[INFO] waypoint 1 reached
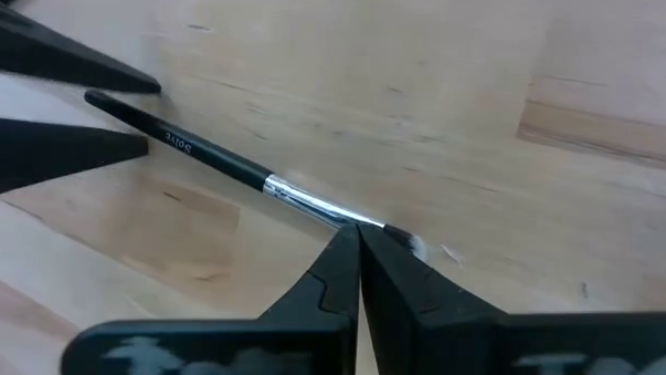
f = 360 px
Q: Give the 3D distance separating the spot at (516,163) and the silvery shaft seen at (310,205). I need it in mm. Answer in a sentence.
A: The 3D distance between the spot at (516,163) and the silvery shaft seen at (310,205) comes to 57mm.
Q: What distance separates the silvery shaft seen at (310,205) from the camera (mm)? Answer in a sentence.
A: The distance between the lens and the silvery shaft seen at (310,205) is 108mm.
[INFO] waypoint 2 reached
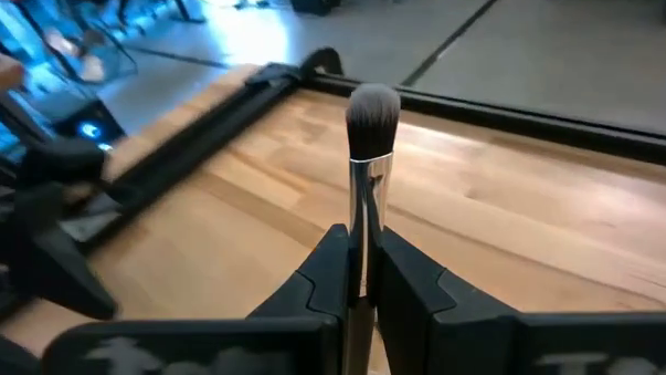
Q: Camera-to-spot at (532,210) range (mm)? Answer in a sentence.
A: From the look of it, the spot at (532,210) is 286mm from the camera.
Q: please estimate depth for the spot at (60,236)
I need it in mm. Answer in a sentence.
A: The estimated depth of the spot at (60,236) from the camera is 186mm.
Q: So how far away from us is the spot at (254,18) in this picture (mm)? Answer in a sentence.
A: Relative to the camera, the spot at (254,18) sits at a depth of 3624mm.
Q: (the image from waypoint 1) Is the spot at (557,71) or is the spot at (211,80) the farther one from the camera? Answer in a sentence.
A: When the spot at (557,71) and the spot at (211,80) are compared by camera distance, the farther is the spot at (211,80).
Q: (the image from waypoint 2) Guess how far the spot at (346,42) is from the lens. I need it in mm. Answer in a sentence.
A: Relative to the camera, the spot at (346,42) sits at a depth of 2702mm.
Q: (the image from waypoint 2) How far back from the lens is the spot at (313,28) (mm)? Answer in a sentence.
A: From where the picture was taken, the spot at (313,28) is about 3065mm away.
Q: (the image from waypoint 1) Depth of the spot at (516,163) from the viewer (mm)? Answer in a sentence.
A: From where the picture was taken, the spot at (516,163) is about 89mm away.
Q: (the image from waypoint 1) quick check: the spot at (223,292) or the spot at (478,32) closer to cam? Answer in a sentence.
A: Between the spot at (223,292) and the spot at (478,32), the one more in the foreground is the spot at (478,32).
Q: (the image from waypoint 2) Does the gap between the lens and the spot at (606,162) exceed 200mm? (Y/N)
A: Y.
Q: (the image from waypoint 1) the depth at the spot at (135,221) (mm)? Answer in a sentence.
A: The camera's distance to the spot at (135,221) comes out to 137mm.
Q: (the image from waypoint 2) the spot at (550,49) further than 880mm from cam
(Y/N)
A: Y.
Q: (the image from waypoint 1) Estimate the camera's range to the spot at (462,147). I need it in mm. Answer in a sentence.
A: The spot at (462,147) appears at a camera distance of 93mm.
